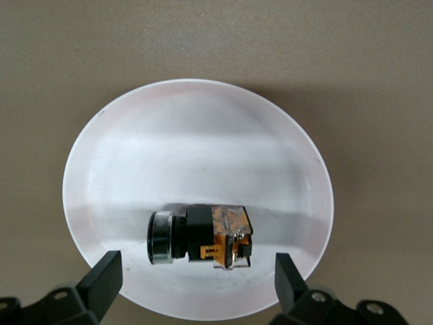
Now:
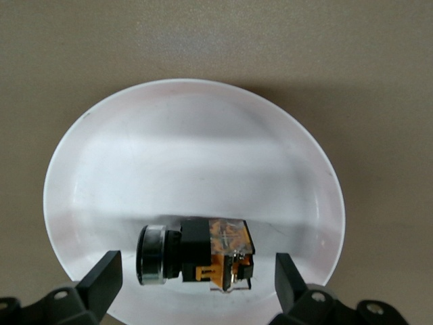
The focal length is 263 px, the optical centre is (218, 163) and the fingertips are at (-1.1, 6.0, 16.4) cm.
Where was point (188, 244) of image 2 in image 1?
[193, 226]
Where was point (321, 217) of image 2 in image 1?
[313, 202]
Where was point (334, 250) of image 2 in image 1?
[324, 232]
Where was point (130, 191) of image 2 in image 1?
[140, 181]
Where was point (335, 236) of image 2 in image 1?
[325, 220]
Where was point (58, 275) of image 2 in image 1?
[76, 259]
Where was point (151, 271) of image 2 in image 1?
[160, 252]
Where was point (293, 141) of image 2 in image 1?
[286, 133]
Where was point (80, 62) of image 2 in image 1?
[94, 66]
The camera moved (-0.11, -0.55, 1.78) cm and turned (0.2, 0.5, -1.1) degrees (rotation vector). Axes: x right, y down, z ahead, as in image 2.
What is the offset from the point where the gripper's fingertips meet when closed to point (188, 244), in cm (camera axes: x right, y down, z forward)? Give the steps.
Same point in image 1: (193, 226)
Lens distortion: small
With the camera's turn undone = (193, 226) rotated by (-0.2, -0.5, 1.1) degrees = (189, 227)
Parallax in y = 227 − 244 = -17 px
Pixels from centre = 227 − 163 = 64 px
Depth = (focal length × move down − pixels from centre × move ahead) / parallax = (263 × (-0.55) − 64 × 1.78) / (-17) = (-144.65 − 113.92) / (-17) = -258.57 / (-17) = 15.2 cm
Right of the camera = (x − centre x) × depth / focal length = (188 − 218) × 15.2 / 263 = -1.7 cm
Down from the camera = (y − centre y) × depth / focal length = (244 − 163) × 15.2 / 263 = 4.7 cm
Offset = (right, down, depth) − fingertips = (-1.7, 4.7, 15.2) − (-1.1, 6.0, 16.4) = (-0.6, -1.3, -1.2) cm
Between the fingers? maybe
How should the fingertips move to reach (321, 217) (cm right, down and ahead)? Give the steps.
Same point in image 1: (313, 202)
Lens distortion: small, but the shift is too small to rely on once the turn is undone
Depth ≈ 16.4 cm
Right of the camera = (x − centre x) × depth / focal length = (321 − 218) × 16.4 / 263 = 6.4 cm
Down from the camera = (y − centre y) × depth / focal length = (217 − 163) × 16.4 / 263 = 3.4 cm
Offset = (right, down, depth) − fingertips = (6.4, 3.4, 16.4) − (-1.1, 6.0, 16.4) = (7.5, -2.6, 0.0) cm
Between the fingers? no
